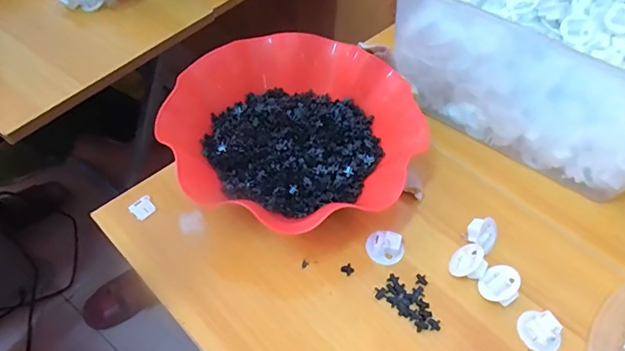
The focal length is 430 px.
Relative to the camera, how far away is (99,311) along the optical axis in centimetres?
76.3

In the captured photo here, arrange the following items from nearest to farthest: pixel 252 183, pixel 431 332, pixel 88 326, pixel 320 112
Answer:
pixel 431 332 < pixel 252 183 < pixel 320 112 < pixel 88 326

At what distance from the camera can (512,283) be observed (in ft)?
1.121

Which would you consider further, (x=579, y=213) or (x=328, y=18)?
(x=328, y=18)

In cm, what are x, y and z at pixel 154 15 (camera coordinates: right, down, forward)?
(-21.0, -21.3, 57.3)

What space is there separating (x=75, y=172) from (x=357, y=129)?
69.2cm

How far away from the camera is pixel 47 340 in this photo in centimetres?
73.9

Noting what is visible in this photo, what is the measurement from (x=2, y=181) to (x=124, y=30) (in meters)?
0.503

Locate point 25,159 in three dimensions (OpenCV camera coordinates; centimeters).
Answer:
(-54.7, -3.1, 82.3)

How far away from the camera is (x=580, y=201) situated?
0.413m

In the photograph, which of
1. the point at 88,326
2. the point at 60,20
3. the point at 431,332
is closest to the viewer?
the point at 431,332

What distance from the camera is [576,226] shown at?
397mm

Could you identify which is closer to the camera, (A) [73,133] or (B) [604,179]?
(B) [604,179]

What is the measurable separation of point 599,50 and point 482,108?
132 millimetres

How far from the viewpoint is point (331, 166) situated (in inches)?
15.72

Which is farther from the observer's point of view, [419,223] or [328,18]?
[328,18]

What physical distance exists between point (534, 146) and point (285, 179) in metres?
0.240

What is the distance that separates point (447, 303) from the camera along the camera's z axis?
1.144ft

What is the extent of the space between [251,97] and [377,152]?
0.439ft

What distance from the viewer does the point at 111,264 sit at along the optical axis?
79.7 cm

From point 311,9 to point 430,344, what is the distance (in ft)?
2.119

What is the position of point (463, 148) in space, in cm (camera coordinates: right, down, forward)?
(15.4, -2.7, 44.1)

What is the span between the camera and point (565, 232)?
1.292ft
